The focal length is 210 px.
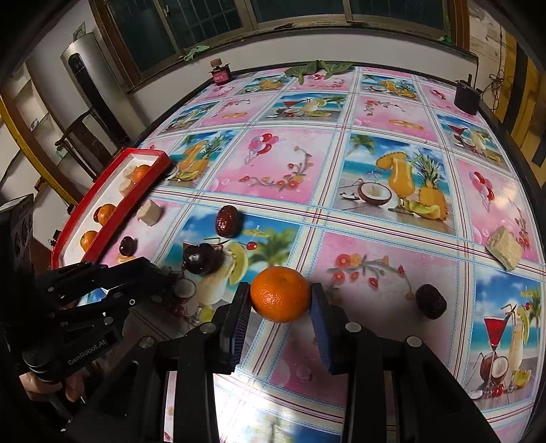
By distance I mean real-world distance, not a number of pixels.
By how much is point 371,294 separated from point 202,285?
13.9 cm

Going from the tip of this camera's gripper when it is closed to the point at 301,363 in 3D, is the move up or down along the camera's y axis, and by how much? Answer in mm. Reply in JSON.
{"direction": "down", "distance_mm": 51}

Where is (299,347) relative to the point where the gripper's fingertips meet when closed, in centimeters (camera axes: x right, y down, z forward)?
(1.3, 4.2, 0.1)

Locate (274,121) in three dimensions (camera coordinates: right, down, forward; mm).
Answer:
(-7, -173, 289)

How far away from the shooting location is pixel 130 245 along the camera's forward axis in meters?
0.210

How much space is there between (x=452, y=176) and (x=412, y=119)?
0.427 ft

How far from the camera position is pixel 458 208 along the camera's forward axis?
0.153 meters

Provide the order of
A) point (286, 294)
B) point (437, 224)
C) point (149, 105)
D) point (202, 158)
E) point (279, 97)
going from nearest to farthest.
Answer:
1. point (286, 294)
2. point (437, 224)
3. point (202, 158)
4. point (279, 97)
5. point (149, 105)

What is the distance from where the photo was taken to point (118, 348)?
0.149 metres

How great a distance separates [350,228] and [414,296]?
0.256ft

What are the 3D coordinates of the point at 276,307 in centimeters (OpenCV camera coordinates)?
(-0.1, 3.8, 10.5)

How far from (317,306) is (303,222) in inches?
3.85

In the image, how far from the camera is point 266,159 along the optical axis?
0.790 ft

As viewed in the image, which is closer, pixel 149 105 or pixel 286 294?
pixel 286 294

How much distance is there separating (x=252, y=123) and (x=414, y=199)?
260 mm

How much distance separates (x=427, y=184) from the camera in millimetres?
175

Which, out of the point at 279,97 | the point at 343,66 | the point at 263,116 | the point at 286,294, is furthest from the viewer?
the point at 343,66

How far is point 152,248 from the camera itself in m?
0.209

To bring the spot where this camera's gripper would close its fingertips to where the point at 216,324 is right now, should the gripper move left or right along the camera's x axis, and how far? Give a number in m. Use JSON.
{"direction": "left", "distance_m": 0.028}

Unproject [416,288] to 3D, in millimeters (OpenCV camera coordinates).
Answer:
(105, 41, 132)

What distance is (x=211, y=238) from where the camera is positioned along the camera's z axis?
0.197 m

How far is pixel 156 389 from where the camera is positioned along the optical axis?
4.7 centimetres

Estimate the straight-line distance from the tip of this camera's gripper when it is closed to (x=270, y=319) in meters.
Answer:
0.023

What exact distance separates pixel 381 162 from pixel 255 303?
0.641 feet

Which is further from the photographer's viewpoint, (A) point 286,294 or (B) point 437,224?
(B) point 437,224

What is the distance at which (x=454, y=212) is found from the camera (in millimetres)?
152

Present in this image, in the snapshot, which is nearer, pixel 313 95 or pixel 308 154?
pixel 308 154
